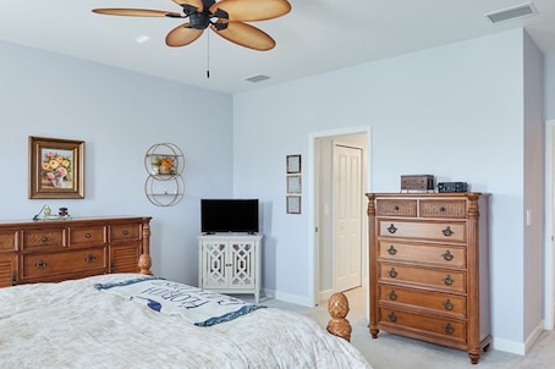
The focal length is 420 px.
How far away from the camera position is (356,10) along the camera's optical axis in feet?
11.0

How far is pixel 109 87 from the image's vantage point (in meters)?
4.91

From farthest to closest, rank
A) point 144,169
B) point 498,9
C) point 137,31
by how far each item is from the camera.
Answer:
point 144,169
point 137,31
point 498,9

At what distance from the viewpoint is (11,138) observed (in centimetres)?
420

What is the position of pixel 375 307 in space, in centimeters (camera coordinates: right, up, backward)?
(96, -120, -404)

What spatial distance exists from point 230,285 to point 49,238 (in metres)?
2.25

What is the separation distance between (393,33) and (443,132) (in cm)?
109

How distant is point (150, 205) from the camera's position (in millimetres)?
5284

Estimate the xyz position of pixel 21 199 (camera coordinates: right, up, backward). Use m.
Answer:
(-2.50, -0.15, -4.24)

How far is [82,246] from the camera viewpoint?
4.12m

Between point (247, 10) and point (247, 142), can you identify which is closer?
point (247, 10)

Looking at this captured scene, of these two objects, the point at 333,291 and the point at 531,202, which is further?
the point at 333,291

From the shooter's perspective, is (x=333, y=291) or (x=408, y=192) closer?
(x=408, y=192)

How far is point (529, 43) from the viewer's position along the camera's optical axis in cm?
382

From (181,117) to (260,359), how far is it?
14.3 feet

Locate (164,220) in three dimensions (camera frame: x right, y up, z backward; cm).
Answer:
(-143, -46, -540)

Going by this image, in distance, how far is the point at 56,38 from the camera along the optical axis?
408 centimetres

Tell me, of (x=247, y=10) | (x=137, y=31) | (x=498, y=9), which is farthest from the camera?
(x=137, y=31)

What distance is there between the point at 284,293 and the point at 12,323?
3.92 meters

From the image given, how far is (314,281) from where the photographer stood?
17.5 feet

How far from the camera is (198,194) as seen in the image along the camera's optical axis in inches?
227

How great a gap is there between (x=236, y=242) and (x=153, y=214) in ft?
3.57

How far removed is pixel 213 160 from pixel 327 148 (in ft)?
5.27
